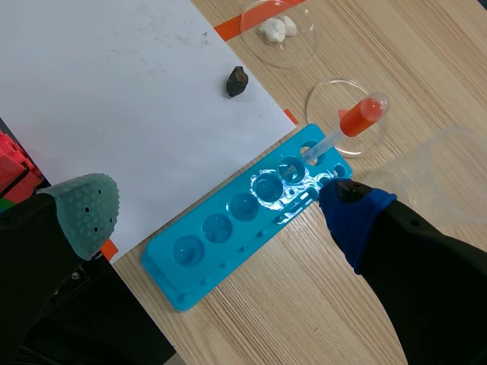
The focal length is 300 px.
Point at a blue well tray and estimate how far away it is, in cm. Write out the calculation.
Pixel: (182, 252)
Opposite edges: (222, 187), (265, 241)
Apparent span = √((265 - 222)² + (241 - 187)²) = 69 px
Actual span ≈ 5.8 cm
Depth = focal length · actual span / apparent span = 300 · 5.8 / 69 = 25.2 cm
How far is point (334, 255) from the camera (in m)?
0.28
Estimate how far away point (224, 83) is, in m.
0.30
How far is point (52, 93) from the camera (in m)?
0.26
